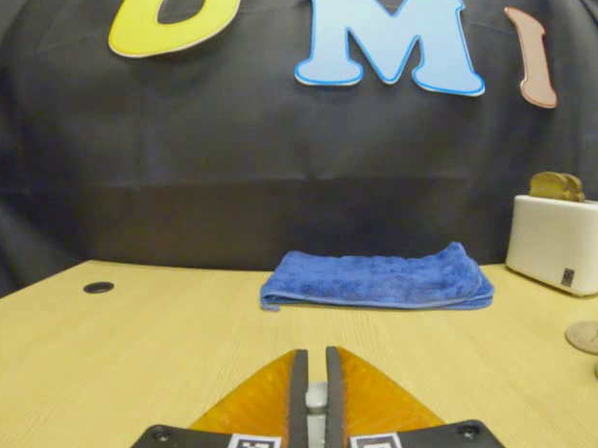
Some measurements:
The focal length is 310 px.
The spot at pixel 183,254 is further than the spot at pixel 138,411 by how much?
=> 39.5 centimetres
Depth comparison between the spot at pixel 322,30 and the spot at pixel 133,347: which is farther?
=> the spot at pixel 322,30
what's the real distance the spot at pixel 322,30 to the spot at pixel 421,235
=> 48.2 centimetres
